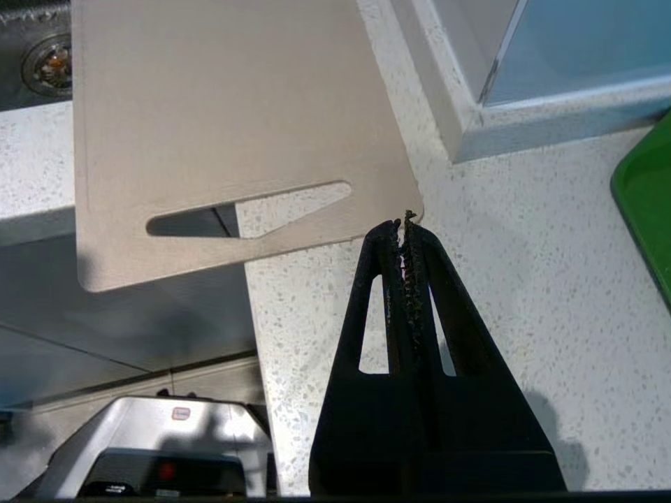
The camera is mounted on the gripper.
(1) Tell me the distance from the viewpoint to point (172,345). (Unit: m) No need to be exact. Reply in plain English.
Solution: Point (172,345) has a depth from the camera of 0.90 m.
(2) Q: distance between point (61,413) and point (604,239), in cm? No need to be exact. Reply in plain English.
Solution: Straight-line distance, point (61,413) to point (604,239): 135 cm.
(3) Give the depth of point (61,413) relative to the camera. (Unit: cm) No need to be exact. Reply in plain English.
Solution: From the viewpoint of this photo, point (61,413) is 121 cm away.
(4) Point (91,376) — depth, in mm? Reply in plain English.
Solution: Seen from the camera, point (91,376) lies at a depth of 1001 mm.
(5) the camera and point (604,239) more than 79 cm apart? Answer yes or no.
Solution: no
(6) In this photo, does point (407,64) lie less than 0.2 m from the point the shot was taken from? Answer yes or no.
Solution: no
